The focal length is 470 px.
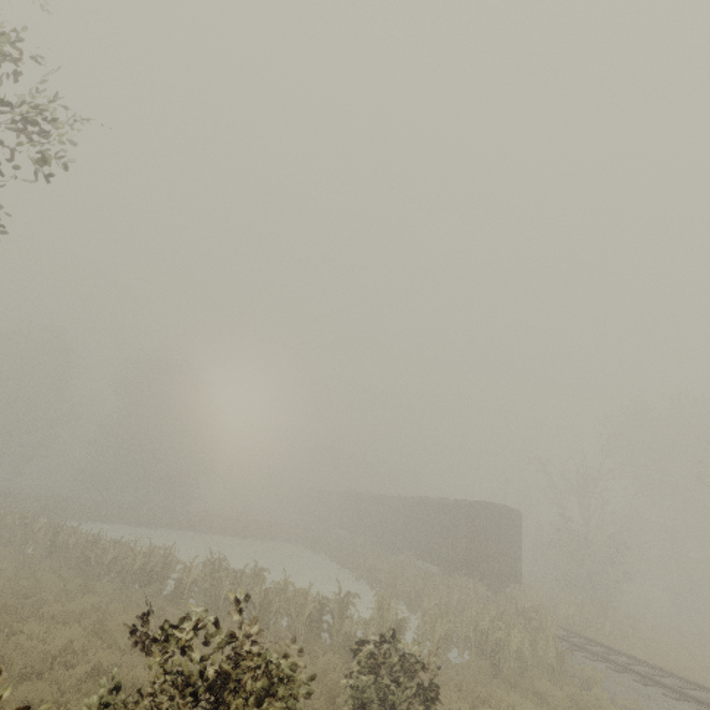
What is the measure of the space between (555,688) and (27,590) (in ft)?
55.0

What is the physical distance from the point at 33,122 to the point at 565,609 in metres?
27.2

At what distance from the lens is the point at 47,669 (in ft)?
32.3

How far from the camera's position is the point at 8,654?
9.98m

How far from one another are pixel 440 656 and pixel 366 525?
25248 millimetres

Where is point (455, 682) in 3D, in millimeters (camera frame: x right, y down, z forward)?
(2736, 9194, 13985)

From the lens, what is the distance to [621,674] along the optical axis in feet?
54.0

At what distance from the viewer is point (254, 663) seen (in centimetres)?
577

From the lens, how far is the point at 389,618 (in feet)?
55.5

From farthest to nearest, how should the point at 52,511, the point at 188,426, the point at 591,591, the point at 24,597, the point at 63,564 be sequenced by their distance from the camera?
1. the point at 188,426
2. the point at 52,511
3. the point at 591,591
4. the point at 63,564
5. the point at 24,597

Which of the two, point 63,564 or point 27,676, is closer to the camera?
point 27,676

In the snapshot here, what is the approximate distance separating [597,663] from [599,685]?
3.17 metres

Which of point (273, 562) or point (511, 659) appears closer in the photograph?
point (511, 659)

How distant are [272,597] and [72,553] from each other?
38.4 feet

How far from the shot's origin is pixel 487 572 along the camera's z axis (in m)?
26.0

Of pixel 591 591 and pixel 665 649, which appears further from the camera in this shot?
pixel 591 591

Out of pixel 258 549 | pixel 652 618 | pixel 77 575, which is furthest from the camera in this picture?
pixel 258 549
